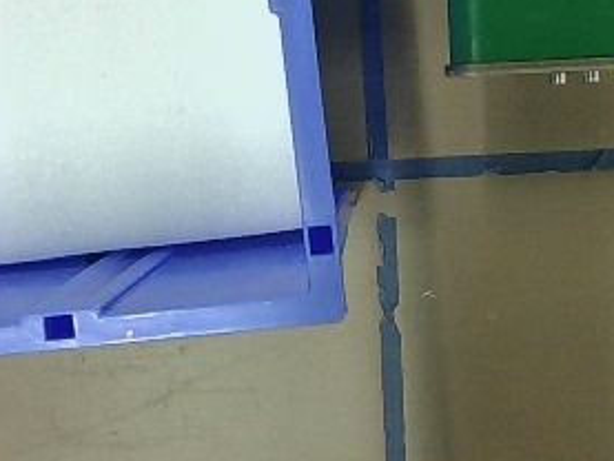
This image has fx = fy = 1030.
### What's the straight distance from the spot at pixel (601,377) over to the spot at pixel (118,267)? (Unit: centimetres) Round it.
23

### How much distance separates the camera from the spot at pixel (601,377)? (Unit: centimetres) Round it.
49

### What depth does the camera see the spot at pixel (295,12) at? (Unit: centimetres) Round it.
35

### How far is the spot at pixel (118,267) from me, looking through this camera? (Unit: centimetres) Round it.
45

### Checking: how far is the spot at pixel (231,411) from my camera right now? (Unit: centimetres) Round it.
51

